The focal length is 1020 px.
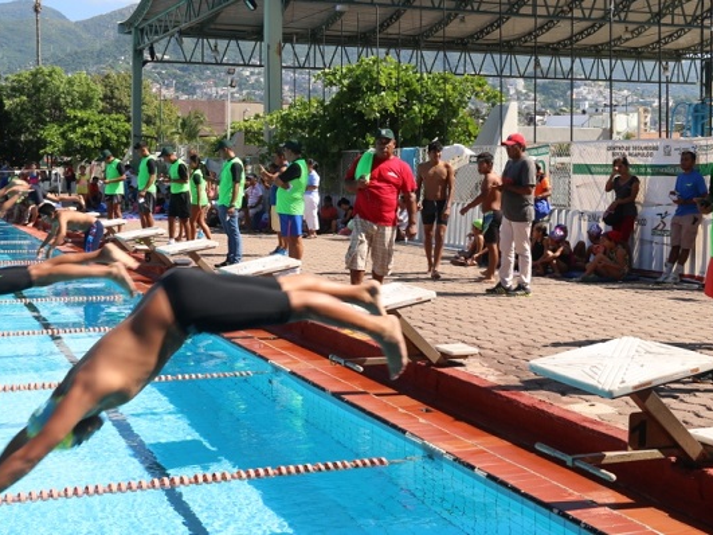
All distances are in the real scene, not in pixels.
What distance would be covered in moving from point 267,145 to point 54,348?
45.2 feet

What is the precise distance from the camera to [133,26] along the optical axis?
35.3m

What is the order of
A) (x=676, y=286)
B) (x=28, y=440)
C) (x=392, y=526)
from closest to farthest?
(x=28, y=440)
(x=392, y=526)
(x=676, y=286)

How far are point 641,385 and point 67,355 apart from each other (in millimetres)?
6540

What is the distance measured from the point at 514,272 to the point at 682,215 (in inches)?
104

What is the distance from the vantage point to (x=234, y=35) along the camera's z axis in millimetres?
34909

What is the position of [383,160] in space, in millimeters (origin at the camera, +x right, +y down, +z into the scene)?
(269, -1070, 10201)

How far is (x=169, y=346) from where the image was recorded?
4044mm

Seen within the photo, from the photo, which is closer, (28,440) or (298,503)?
(28,440)

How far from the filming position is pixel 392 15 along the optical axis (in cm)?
3252

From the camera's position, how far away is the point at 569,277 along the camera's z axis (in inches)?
528

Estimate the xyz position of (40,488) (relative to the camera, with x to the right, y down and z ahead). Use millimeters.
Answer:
(-1908, 1336, 6120)

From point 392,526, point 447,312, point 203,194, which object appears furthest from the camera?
point 203,194

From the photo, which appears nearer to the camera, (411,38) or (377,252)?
(377,252)

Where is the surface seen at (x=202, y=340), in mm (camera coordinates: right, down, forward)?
(-1595, 756, 10477)

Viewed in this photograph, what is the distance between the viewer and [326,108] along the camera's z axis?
21.9 meters

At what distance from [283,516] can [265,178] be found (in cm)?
820

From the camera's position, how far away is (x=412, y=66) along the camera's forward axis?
70.7 feet

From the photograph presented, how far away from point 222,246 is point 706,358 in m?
13.6

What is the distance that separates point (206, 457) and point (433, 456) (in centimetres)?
154

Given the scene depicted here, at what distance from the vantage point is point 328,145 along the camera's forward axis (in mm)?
21931

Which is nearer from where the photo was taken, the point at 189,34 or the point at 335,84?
the point at 335,84

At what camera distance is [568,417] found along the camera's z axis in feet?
19.1
